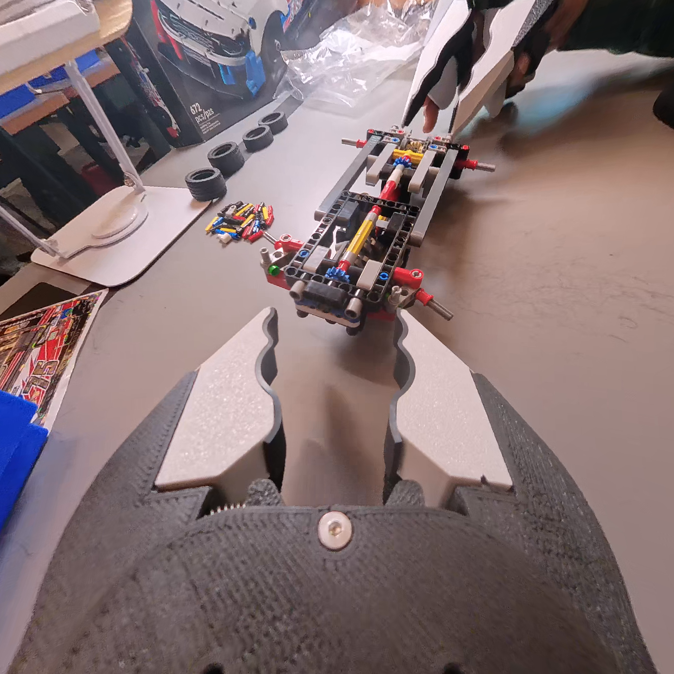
Q1. quick q: point (x=335, y=82) farther from cam than point (x=348, y=243)?
A1. yes

Q2. So how far away from us is point (x=352, y=381) in this picture?
A2. 17.9 cm.

Q3. What is the direct line distance between point (x=310, y=318) and point (x=488, y=484)?
A3. Just about 17.0 cm.

Q4. distance camera point (x=488, y=484)
A4. Looks like 6.2 cm.

